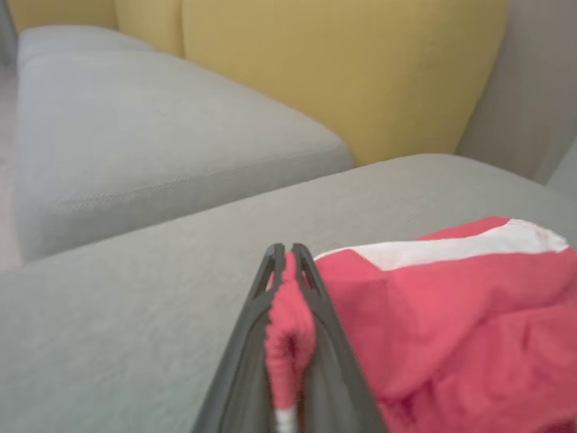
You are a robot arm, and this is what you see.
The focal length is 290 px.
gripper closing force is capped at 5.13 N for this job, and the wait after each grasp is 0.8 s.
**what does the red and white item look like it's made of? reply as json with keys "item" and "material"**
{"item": "red and white item", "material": "soft fabric"}

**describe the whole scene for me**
the view looks across a grey padded surface, like a sofa, with yellow cushions or backrests behind it. a crumpled red cloth with a white stripe lies at the lower right. dark gripper fingers reach in from the bottom, with some of the red cloth between them.

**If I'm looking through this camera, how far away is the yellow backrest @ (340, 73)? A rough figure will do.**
64 centimeters

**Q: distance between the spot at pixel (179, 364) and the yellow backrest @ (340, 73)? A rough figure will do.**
65 centimeters

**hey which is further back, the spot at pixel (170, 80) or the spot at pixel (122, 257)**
The spot at pixel (170, 80)

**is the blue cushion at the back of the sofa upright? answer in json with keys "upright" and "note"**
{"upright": true, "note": "the large cushion at the back is yellow, not blue"}

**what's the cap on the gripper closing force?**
the gripper closing force is capped at 5.13 N.

